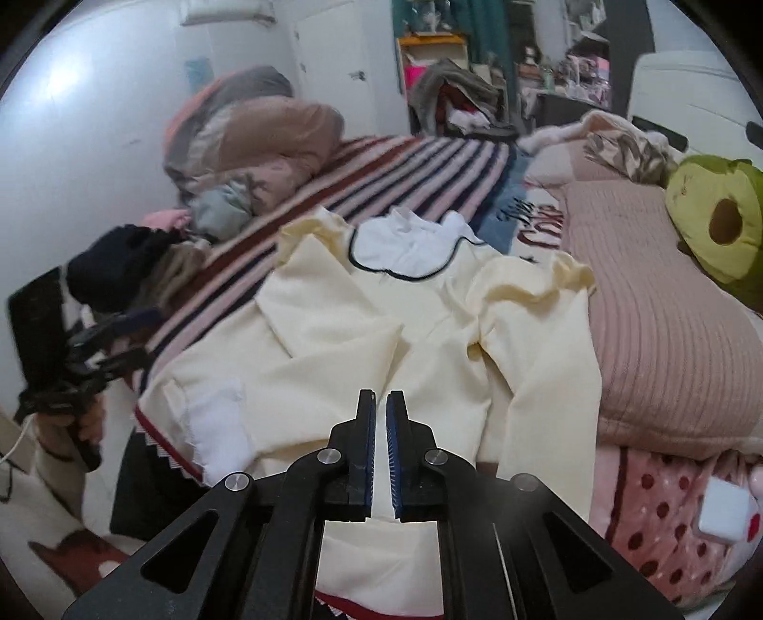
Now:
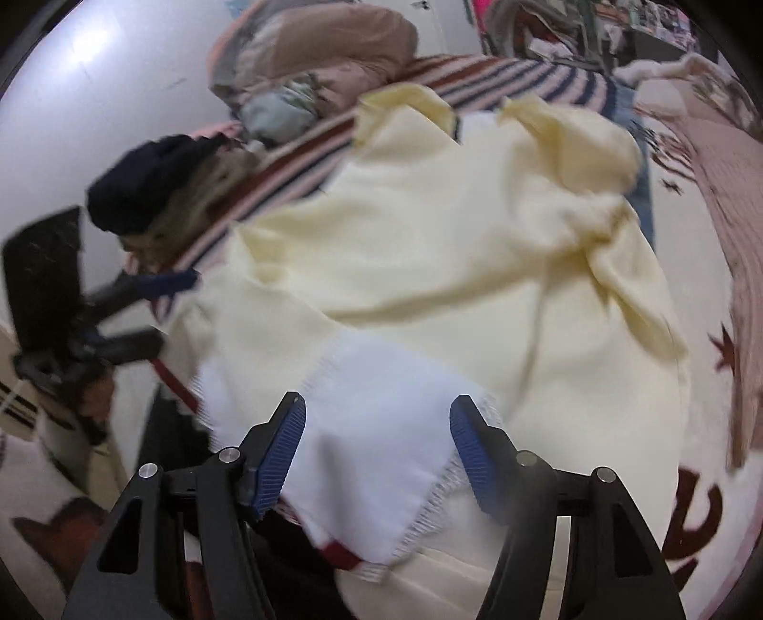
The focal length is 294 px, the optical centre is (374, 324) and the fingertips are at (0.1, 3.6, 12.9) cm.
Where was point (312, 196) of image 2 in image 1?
[247, 297]
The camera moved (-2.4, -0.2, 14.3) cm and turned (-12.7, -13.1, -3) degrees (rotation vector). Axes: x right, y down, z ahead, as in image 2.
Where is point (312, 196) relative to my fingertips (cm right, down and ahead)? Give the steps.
Same point in image 1: (247, 297)
Lens distortion: too large to triangulate
Depth: about 30.9 cm
Right of the camera: about -7.2 cm
Down from the camera: about -14.6 cm
From the fingertips = (right, down, depth) - fingertips = (-7.2, -14.6, 30.9) - (0.1, 3.6, 12.9) = (-7.3, -18.2, 18.0) cm
Would closing now pinch that exact spot? no
